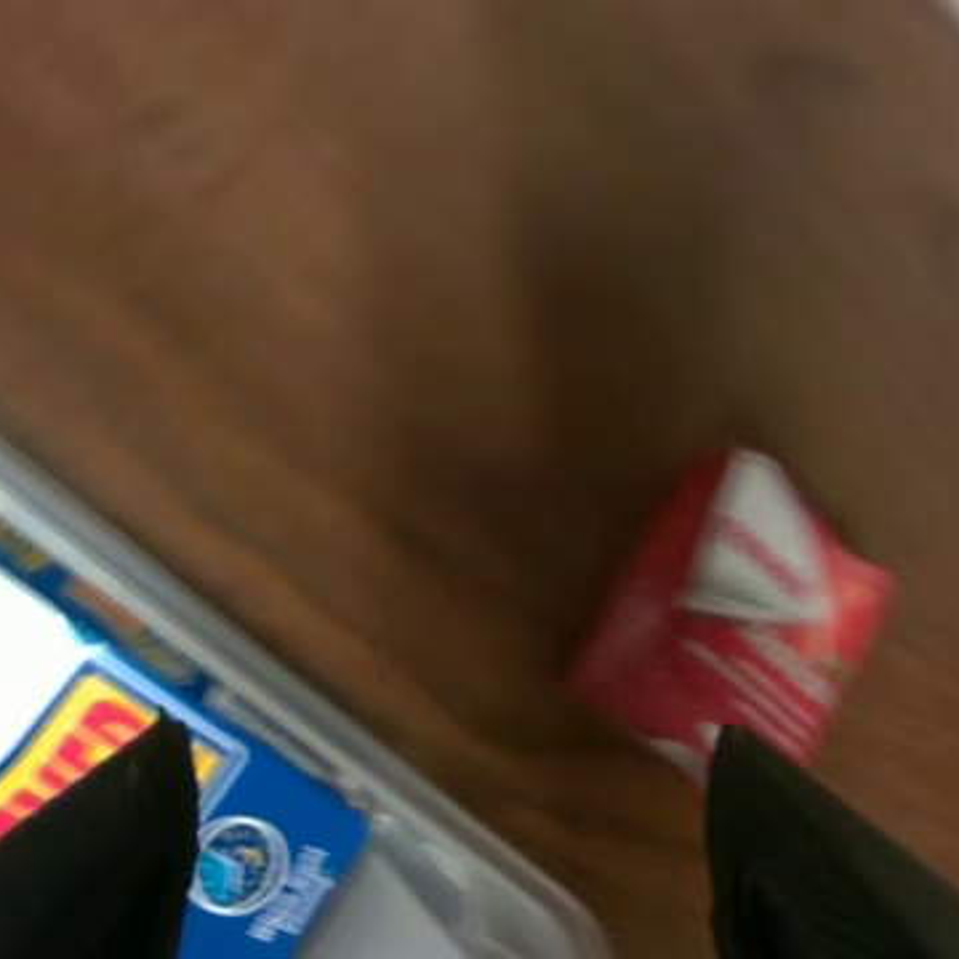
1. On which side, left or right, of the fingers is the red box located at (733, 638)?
right
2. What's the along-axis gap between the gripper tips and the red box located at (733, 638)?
0.131 meters
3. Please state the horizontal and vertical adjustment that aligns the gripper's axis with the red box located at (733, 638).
0.079 meters right, then 0.071 meters down
